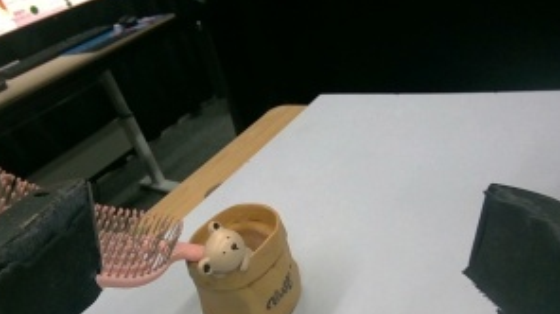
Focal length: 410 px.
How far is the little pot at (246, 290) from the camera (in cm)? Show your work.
Actual size ≈ 7.4 cm
Opposite edges: (197, 291), (292, 259)
Size in pixels = sqrt((292 - 197)^2 + (291 - 259)^2) = 100 px
Depth = focal length * actual size / size in pixels = 410 * 7.4 / 100 = 30.3 cm
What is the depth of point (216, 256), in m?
0.258
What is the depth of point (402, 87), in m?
1.177
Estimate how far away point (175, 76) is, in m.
2.535
